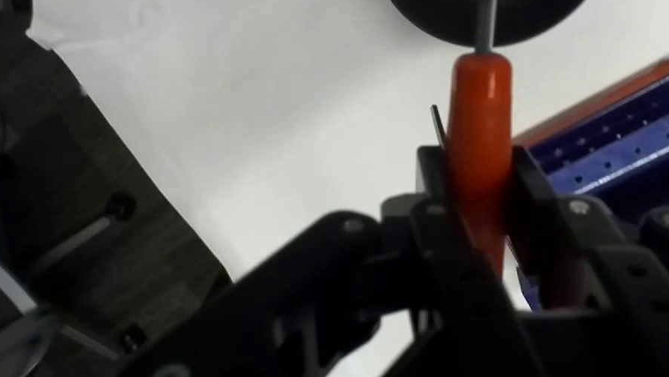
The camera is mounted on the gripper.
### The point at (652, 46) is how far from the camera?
17.8 in

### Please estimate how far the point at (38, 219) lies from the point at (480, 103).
67.6 in

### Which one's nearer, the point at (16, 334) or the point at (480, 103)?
the point at (480, 103)

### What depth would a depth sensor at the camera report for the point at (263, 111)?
20.9 in

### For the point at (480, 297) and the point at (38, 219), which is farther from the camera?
the point at (38, 219)

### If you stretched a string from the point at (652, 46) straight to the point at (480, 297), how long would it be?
18.3 in

